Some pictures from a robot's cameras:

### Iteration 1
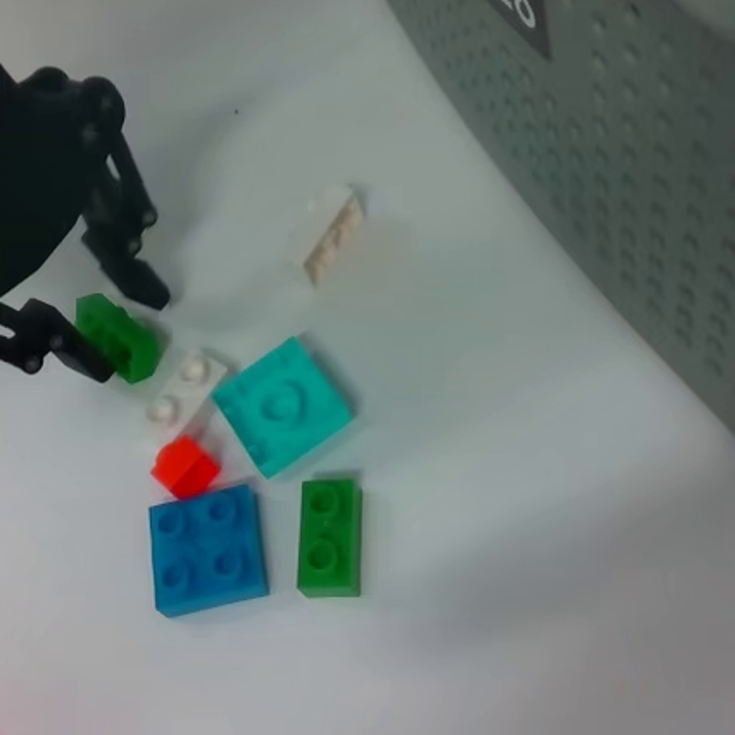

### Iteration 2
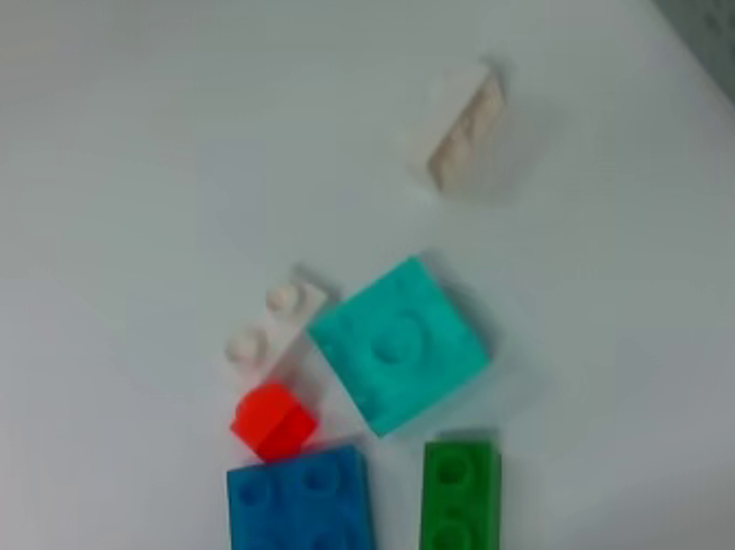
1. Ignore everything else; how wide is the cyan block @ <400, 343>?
Approx. 33 mm.
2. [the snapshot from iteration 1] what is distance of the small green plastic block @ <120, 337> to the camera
Approx. 336 mm.
